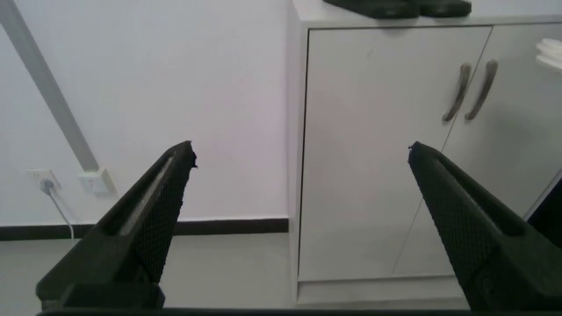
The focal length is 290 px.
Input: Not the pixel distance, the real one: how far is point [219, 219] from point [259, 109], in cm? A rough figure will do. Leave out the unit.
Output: 34
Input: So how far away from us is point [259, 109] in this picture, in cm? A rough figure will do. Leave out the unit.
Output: 60
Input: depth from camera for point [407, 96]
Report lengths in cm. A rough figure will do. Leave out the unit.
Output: 35
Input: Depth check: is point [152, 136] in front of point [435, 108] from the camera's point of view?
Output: No
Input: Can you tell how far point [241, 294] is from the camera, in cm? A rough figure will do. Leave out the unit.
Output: 70
